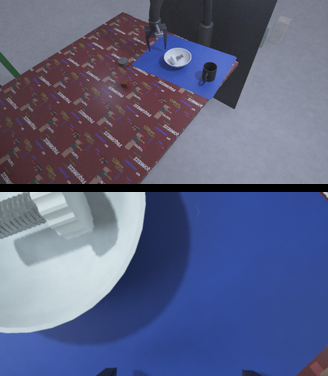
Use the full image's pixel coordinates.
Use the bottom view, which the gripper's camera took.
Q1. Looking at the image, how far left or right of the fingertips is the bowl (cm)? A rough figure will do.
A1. 8 cm left

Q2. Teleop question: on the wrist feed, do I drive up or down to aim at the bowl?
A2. Up

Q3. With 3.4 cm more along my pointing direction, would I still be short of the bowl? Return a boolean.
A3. False

